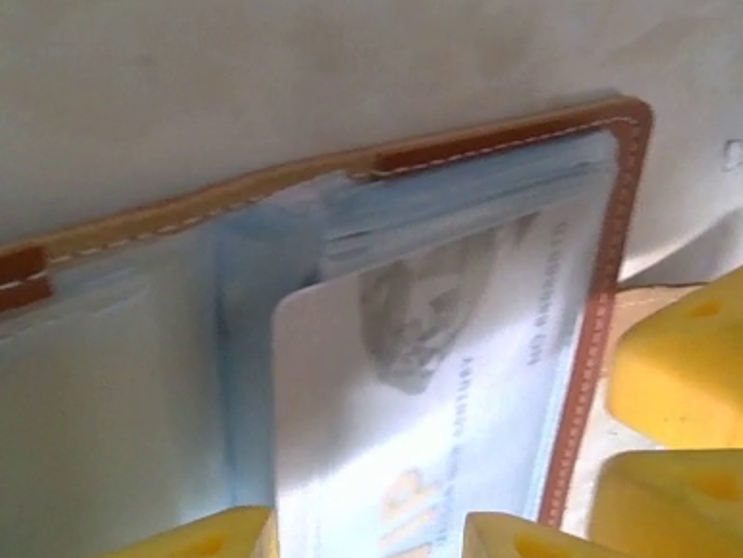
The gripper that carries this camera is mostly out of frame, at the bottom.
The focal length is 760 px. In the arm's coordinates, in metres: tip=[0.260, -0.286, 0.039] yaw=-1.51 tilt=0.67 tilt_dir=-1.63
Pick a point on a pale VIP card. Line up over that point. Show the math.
Pale VIP card: at (419, 363)
Going straight down, the gripper lands at: (328, 501)
Offset right in the picture: about 0.015 m
Offset up in the picture: about 0.016 m
Picture right, in the arm's axes = (cos(yaw), sin(yaw)) = (cos(-1.51), sin(-1.51)) = (0.061, -0.998)
Picture up, in the arm's axes = (-sin(yaw), cos(yaw)) = (0.998, 0.061)
Move = offset right * picture right + offset up * picture up = 0.015 * (0.061, -0.998) + 0.016 * (0.998, 0.061) = (0.017, -0.014) m
Goal = tip + move = (0.260, -0.286) + (0.017, -0.014) = (0.277, -0.300) m
Distance to move = sqrt(0.017^2 + (-0.014)^2) = 0.022 m
Lined up before the move (within 0.02 m)? 0.022 >= 0.02, so no
